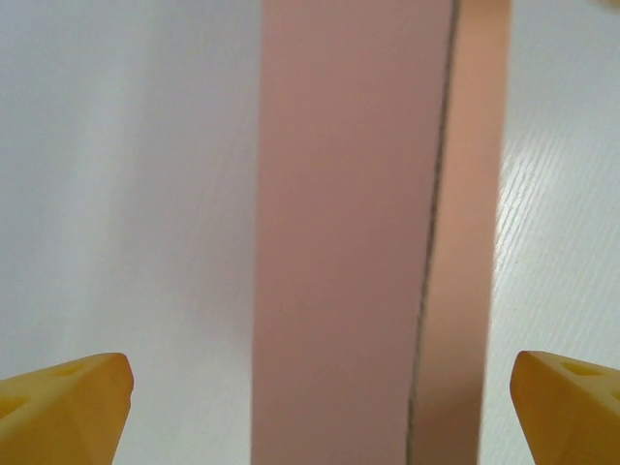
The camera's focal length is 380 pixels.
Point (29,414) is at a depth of 2.5 in.
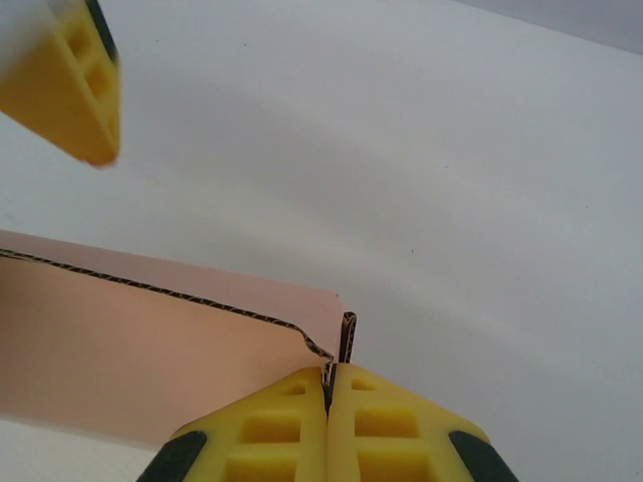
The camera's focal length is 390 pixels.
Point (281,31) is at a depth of 15.7 in.
